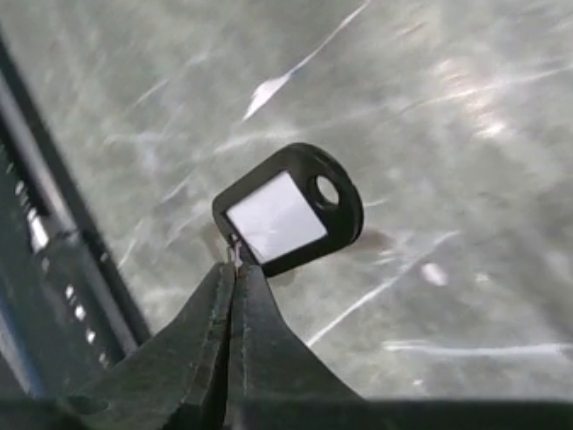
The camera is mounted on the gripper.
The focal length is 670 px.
Query: From where the camera is, is the small key at (284,215) the more distant one compared to the spot at pixel (293,323)?
A: No
B: Yes
Result: A: No
Query: I want to know how far the spot at pixel (317,208) is from the camera.
A: 0.084 meters
B: 0.135 meters
C: 0.217 meters
Result: B: 0.135 meters
Query: Let me know the depth of the spot at pixel (7,39).
A: 0.167 meters
B: 0.330 meters
C: 0.084 meters
D: 0.043 meters
Result: B: 0.330 meters
Query: I'd like to know the distance between the small key at (284,215) and the spot at pixel (342,67).
A: 0.100 meters
B: 0.162 meters
C: 0.265 meters
D: 0.061 meters
Result: A: 0.100 meters
Query: Tell me: the spot at pixel (274,371) or the spot at pixel (538,175), which is nearer the camera?
A: the spot at pixel (274,371)
B: the spot at pixel (538,175)
Result: A: the spot at pixel (274,371)
Query: Please verify whether the lens is less than 0.19 meters from the spot at pixel (24,272).
A: No
B: Yes
Result: A: No
Query: what is distance of the spot at pixel (342,67) to the camera
A: 0.149 meters
B: 0.099 meters
C: 0.066 meters
D: 0.223 meters
Result: D: 0.223 meters
